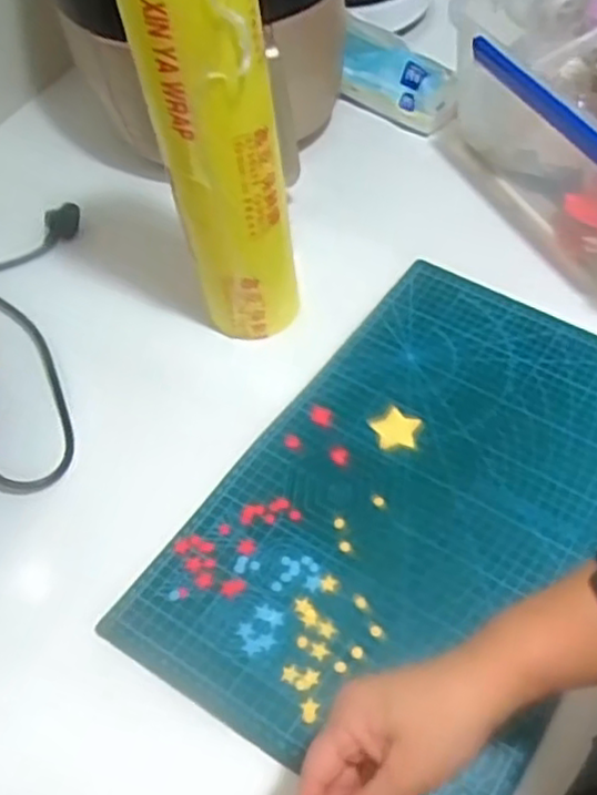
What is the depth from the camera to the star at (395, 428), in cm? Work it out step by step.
Opposite edges: (368, 426), (423, 426)
Actual size across the view ≈ 4.6 cm
Size in the image = 423 - 368 = 55 px
Focal length ≈ 760 px
Depth = focal length × actual size / size in the image = 760 × 4.6 / 55 = 63.6 cm
